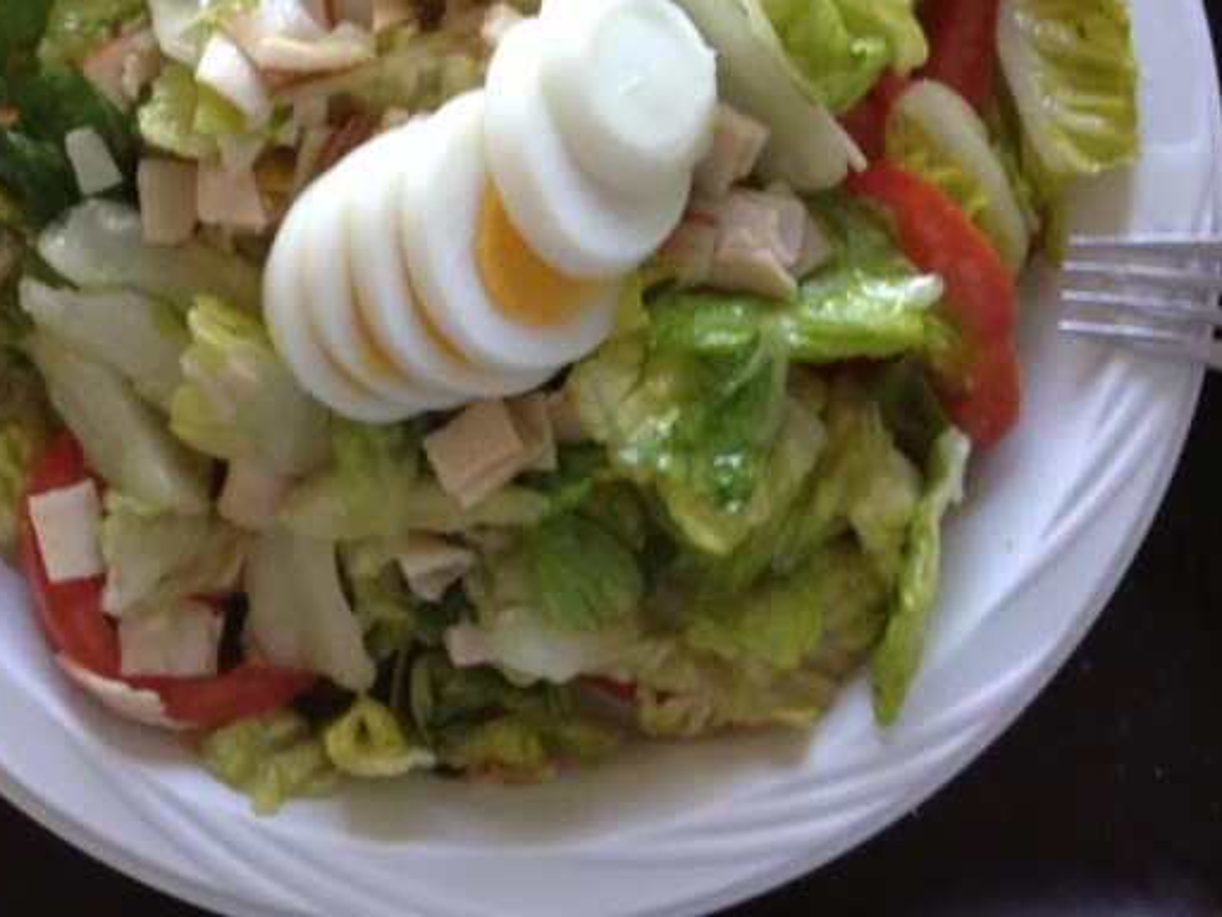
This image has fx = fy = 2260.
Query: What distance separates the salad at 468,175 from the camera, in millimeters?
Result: 339 mm
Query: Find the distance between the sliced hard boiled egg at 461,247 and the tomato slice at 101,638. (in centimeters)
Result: 9.9 cm
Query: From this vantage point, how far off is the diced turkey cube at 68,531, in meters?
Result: 0.373 m
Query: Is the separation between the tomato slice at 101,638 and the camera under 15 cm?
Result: no
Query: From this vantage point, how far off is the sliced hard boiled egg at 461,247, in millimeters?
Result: 338 mm
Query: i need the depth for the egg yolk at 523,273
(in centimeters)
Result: 34.2 cm
